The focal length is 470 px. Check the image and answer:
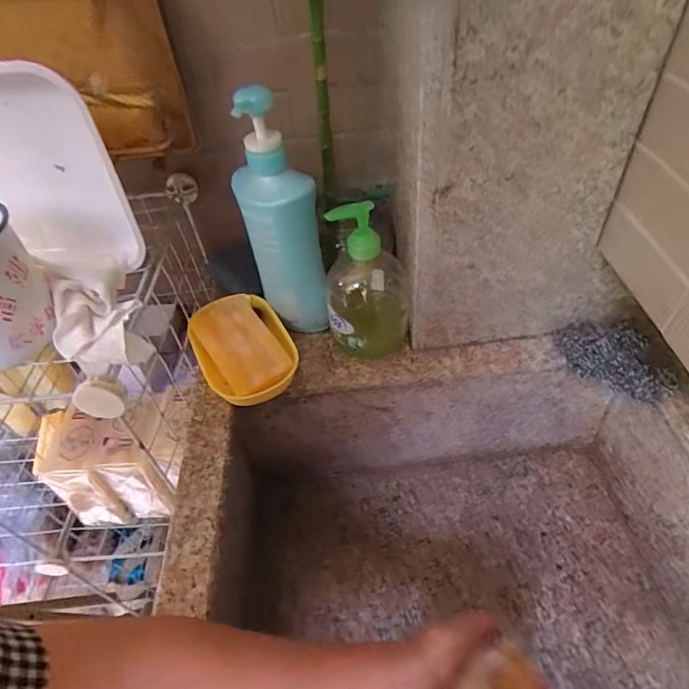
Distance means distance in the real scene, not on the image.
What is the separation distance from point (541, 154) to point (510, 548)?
45.1 cm

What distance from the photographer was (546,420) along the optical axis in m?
0.599

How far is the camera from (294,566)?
1.905 ft

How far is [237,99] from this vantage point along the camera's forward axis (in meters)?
0.401

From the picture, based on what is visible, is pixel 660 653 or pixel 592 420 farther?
pixel 592 420

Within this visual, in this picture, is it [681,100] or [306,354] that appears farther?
[306,354]

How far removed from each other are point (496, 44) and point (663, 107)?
0.469 ft

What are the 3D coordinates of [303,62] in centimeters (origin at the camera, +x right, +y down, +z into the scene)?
(-5.2, -36.1, 60.1)

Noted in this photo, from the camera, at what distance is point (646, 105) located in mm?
347

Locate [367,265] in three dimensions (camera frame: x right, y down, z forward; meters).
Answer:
(0.024, -0.081, 0.480)

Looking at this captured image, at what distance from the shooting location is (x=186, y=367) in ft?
2.082

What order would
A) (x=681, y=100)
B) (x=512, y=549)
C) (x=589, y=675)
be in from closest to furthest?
(x=681, y=100) → (x=589, y=675) → (x=512, y=549)

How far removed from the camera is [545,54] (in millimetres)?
319

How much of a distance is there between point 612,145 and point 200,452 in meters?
0.440

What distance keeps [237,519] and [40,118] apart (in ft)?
1.585

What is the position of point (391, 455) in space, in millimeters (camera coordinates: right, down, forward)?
(64, 151, 635)

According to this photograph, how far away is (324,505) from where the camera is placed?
2.090ft

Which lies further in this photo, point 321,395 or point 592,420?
point 592,420

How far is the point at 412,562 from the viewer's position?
1.881ft

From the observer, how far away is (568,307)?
490mm

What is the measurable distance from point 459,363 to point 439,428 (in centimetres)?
13.5

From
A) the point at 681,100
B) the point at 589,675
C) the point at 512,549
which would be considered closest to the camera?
the point at 681,100

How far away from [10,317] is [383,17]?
494mm
